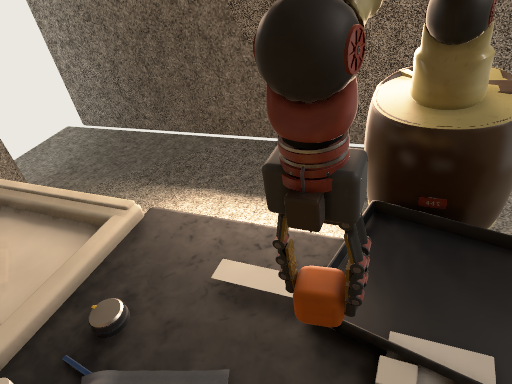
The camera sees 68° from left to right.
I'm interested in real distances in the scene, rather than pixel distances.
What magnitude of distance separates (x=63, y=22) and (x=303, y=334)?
3.538m

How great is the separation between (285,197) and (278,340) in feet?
1.540

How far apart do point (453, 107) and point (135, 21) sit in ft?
9.200

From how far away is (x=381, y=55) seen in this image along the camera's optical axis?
7.930 feet

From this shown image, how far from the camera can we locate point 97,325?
2.500ft

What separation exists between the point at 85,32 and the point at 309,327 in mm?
3368

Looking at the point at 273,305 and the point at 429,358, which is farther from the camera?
the point at 273,305

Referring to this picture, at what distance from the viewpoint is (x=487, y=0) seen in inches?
28.34

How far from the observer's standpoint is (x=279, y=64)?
10.56 inches

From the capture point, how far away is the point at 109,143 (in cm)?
354.6

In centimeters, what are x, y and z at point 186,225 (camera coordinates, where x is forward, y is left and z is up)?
(102.9, 19.0, -9.1)

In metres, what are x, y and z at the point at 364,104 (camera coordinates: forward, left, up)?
(2.654, -0.764, 0.616)

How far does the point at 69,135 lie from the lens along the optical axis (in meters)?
3.839

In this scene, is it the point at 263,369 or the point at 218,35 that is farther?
the point at 218,35

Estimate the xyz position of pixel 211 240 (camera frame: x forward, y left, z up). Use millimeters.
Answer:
(965, 114, -124)

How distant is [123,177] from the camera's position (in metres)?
2.999

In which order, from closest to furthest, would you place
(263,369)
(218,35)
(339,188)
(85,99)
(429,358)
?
(339,188) → (429,358) → (263,369) → (218,35) → (85,99)

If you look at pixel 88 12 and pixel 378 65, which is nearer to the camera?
pixel 378 65

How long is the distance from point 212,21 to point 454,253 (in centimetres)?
246.5

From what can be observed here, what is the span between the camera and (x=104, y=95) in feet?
11.772

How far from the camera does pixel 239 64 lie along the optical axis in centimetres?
284.4

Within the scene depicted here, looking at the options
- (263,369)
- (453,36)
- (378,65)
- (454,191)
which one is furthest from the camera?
(378,65)

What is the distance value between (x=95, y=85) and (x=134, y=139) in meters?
0.635
